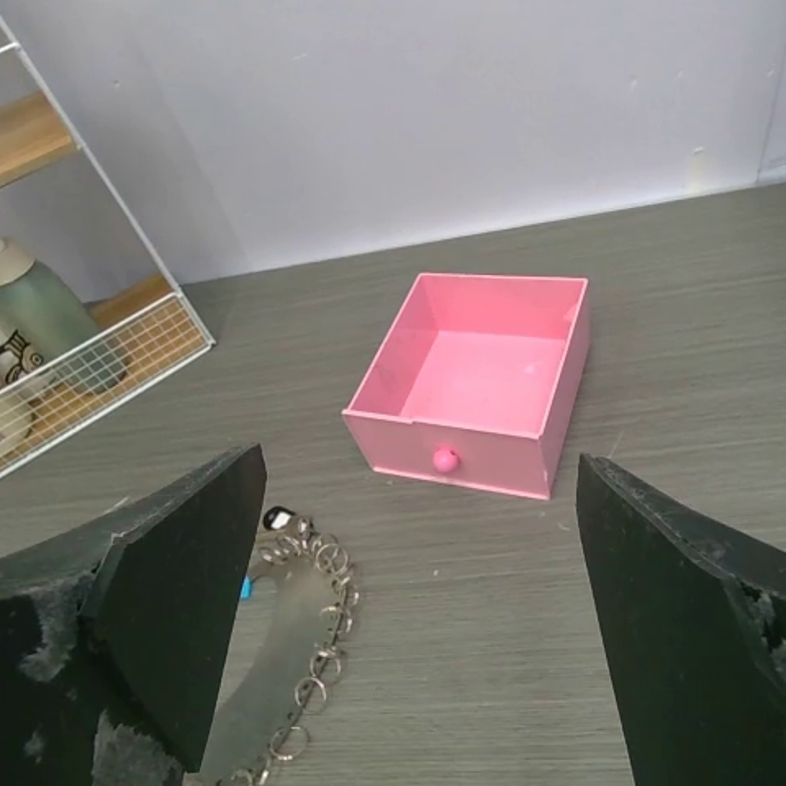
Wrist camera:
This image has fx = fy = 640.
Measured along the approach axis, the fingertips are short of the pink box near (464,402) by 0.262 meters.
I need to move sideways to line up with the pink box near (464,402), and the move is 0.032 meters right.
